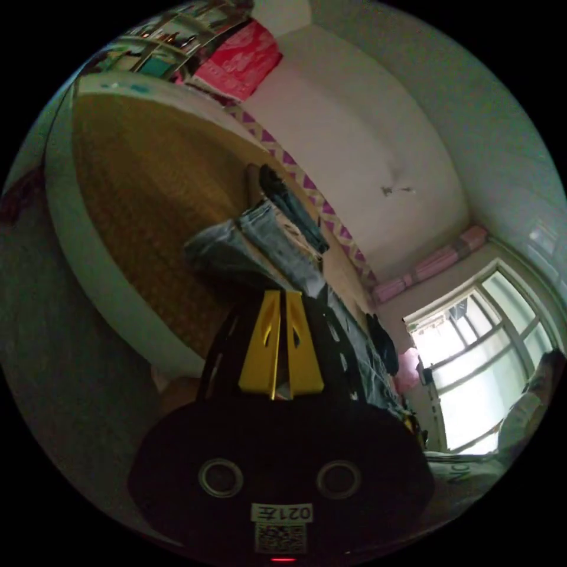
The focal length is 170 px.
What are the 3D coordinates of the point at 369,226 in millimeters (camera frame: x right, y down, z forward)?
(1188, -923, 2144)

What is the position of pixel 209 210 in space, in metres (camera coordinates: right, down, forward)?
(-0.168, -0.173, 0.316)

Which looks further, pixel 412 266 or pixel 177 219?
pixel 412 266

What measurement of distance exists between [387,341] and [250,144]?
77.20 inches

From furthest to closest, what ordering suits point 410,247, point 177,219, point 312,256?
point 410,247
point 312,256
point 177,219

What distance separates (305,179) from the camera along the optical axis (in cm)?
191.9

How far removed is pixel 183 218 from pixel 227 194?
0.708ft

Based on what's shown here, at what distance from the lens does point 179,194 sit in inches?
10.19

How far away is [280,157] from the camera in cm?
175.9

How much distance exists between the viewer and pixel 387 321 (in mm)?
2163

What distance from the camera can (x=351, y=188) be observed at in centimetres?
189.0

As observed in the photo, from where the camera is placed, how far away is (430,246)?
2057 millimetres

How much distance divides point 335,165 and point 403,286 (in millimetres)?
1974

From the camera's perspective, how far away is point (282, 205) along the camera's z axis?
21.41 inches

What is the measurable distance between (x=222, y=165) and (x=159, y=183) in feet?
1.18

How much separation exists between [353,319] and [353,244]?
185.9 cm

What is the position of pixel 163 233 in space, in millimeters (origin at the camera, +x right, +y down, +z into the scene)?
(-185, -86, 201)

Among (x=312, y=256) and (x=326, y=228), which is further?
(x=326, y=228)

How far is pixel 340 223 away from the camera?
2.21 meters

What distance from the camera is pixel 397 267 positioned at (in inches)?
93.88

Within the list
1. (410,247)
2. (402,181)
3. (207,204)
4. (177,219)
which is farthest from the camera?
(410,247)

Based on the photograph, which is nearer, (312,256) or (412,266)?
(312,256)

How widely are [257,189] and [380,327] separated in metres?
1.20
